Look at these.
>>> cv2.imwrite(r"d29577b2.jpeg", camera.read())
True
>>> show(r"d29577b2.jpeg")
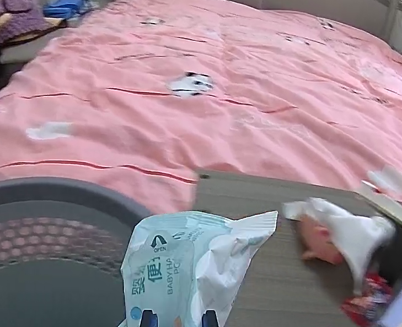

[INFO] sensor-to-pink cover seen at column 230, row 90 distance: 27.4 inches
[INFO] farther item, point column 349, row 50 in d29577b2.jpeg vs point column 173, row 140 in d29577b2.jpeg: point column 349, row 50 in d29577b2.jpeg
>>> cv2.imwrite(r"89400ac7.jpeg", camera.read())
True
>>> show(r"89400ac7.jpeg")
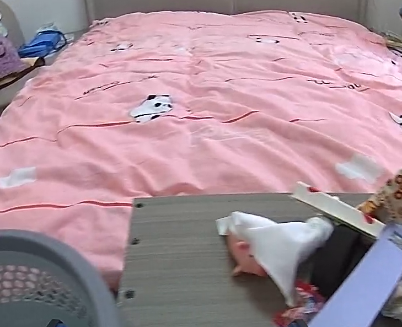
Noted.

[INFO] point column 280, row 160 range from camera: 21.1 inches
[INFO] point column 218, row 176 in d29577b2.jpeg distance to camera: 13.2 inches
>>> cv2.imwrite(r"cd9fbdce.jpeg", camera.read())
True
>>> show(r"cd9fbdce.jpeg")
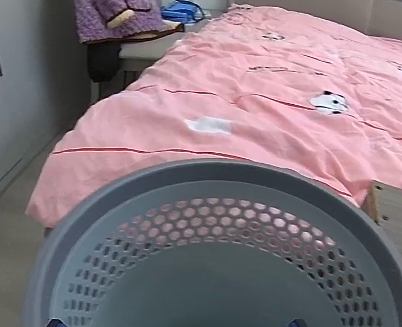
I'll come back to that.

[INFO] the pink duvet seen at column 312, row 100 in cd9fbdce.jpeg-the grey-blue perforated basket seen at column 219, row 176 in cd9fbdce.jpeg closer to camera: the grey-blue perforated basket
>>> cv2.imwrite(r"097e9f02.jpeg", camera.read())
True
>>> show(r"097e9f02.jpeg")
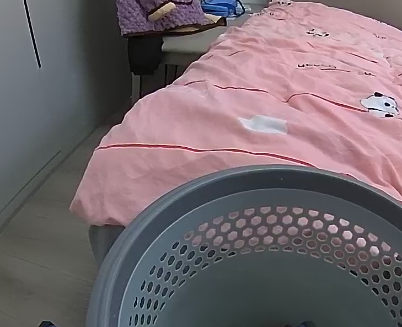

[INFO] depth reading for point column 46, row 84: 49.6 inches
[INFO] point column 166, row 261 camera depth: 9.7 inches
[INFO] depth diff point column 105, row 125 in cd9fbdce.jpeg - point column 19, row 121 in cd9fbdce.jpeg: -28.4 inches
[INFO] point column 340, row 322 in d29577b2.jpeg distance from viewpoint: 8.6 inches
